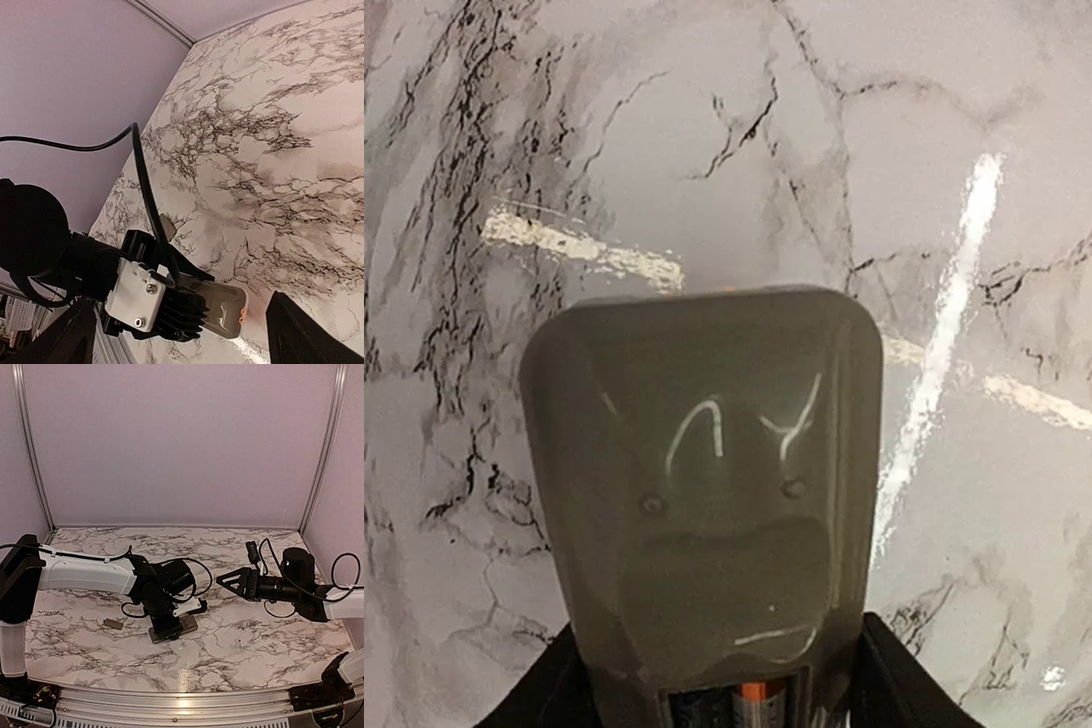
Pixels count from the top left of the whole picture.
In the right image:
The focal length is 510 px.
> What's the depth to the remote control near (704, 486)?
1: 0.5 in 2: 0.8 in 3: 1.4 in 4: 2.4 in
4
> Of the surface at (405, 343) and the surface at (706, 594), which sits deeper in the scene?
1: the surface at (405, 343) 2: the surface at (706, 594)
1
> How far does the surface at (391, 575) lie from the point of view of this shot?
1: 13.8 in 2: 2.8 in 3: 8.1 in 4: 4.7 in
4
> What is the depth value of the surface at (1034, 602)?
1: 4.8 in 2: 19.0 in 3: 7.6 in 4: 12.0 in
1
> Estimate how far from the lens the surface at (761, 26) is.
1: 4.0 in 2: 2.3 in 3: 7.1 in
1
